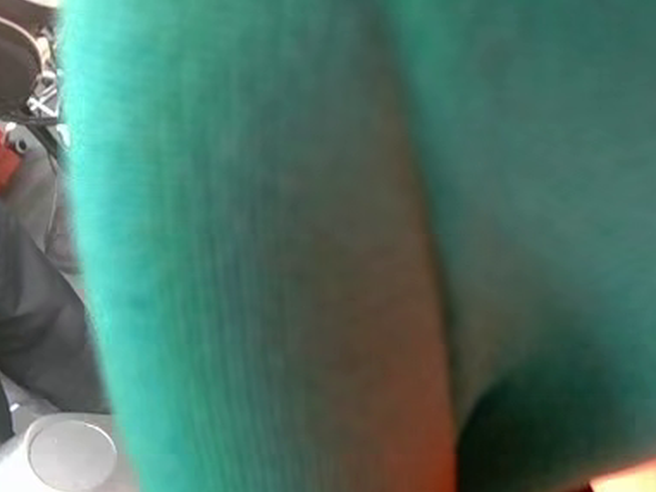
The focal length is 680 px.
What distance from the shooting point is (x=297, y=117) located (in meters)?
0.052

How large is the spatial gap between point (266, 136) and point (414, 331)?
0.020 metres

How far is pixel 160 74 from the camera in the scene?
0.181ft

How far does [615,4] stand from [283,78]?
26 millimetres

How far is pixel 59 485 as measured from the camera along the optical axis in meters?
0.379

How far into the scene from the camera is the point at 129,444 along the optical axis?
0.059m

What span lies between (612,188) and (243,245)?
0.030m

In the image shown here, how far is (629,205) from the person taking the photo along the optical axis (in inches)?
2.22

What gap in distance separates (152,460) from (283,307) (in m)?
0.017

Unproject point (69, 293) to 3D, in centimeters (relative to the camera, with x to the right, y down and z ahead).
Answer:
(-32.8, 6.0, 85.2)

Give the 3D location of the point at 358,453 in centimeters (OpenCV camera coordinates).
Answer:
(0.2, 1.7, 5.6)

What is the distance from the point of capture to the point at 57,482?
0.379m

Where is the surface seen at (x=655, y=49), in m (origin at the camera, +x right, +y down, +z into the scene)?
(0.025, -0.015, 0.051)

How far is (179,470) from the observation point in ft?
0.180

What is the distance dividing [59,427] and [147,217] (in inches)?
15.50

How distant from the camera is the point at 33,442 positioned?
0.392 m

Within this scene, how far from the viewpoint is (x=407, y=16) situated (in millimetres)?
58
